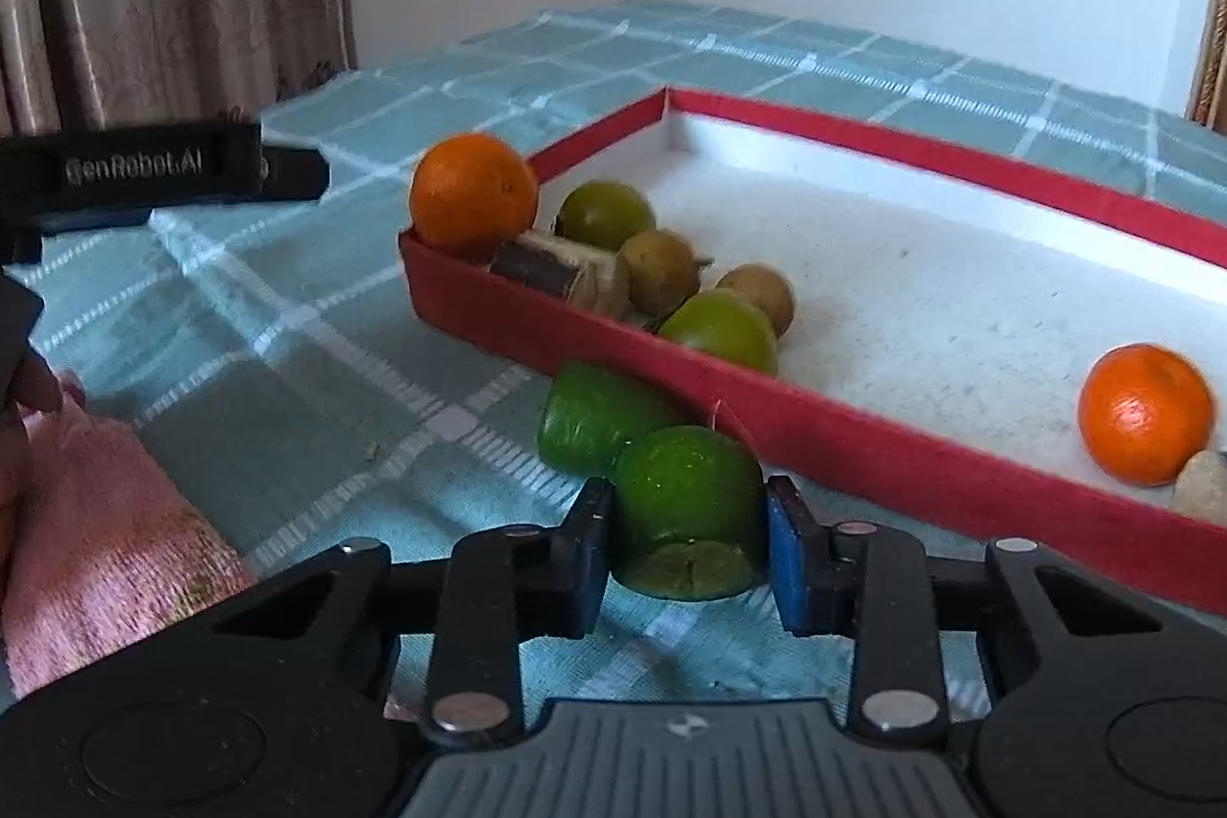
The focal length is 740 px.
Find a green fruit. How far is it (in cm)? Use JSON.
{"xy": [691, 536], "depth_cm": 11.4}
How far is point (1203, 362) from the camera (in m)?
0.236
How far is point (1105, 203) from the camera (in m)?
0.285
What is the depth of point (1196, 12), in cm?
64.3
